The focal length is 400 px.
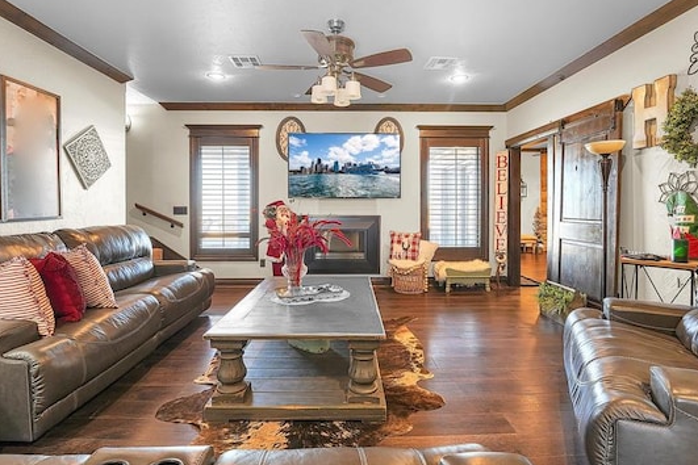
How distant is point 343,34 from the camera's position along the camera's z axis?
11.4 feet

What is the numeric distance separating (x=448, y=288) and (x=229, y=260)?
11.2ft

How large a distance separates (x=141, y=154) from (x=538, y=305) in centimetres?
622

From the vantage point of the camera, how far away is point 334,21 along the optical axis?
3187 mm

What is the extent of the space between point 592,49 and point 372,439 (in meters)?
4.08

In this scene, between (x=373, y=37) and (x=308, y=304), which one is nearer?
(x=308, y=304)

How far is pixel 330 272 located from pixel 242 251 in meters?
1.44

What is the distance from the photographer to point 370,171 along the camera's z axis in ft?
20.3

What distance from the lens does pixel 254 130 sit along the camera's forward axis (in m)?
6.21

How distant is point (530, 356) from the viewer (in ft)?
11.1

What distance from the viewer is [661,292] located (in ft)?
11.0

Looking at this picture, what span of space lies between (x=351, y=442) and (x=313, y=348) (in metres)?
1.03

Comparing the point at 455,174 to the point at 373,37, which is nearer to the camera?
the point at 373,37

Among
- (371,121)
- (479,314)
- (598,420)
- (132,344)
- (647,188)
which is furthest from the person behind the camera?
(371,121)

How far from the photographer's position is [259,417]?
2399mm

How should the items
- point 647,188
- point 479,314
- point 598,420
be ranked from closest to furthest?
point 598,420
point 647,188
point 479,314

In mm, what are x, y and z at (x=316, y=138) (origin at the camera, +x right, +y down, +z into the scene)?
(-508, -1459, 6129)

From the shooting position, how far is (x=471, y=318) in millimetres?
4547

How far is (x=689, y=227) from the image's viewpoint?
2819mm

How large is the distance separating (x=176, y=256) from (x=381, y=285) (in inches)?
130

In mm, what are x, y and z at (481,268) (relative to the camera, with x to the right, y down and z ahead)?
(1961, 527, 5911)

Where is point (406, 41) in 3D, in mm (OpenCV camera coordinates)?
(543, -1800, 3693)

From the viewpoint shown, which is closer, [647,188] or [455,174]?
[647,188]
